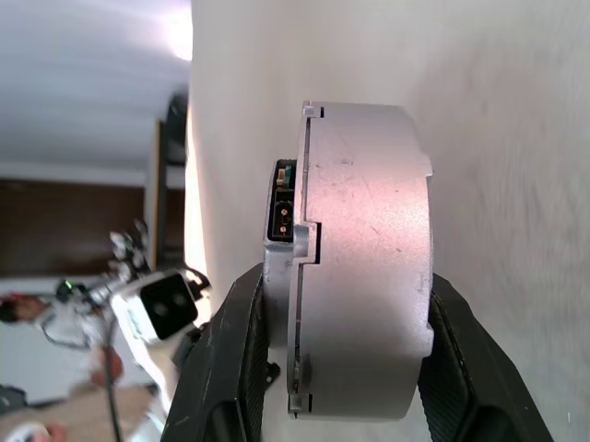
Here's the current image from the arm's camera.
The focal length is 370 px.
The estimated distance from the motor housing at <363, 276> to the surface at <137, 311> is 20 centimeters.
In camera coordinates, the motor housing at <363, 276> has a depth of 7 centimeters.
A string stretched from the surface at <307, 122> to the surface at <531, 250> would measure 8 centimeters.
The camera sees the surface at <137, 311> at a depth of 23 centimeters.
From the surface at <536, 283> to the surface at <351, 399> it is 7 centimeters.
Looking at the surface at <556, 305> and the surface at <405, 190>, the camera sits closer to the surface at <405, 190>.
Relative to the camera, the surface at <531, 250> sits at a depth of 11 centimeters.
